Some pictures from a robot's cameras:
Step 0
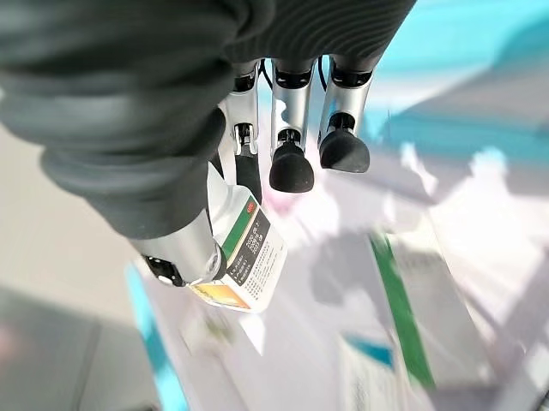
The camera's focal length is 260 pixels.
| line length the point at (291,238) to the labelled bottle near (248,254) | 339 mm. |
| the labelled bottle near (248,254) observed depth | 115 mm. |
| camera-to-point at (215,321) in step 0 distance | 407 mm. |
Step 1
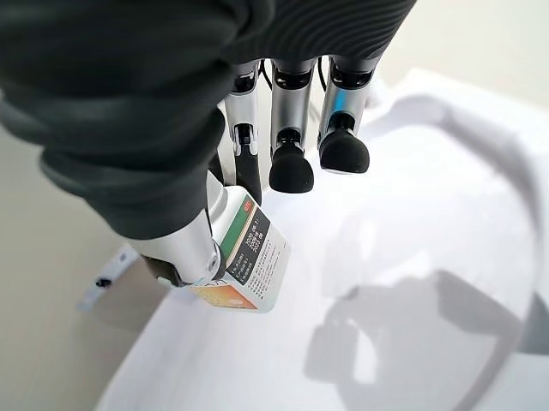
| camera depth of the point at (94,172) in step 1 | 50 mm. |
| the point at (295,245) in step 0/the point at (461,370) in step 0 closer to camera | The point at (461,370) in step 0. |
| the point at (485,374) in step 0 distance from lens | 235 mm. |
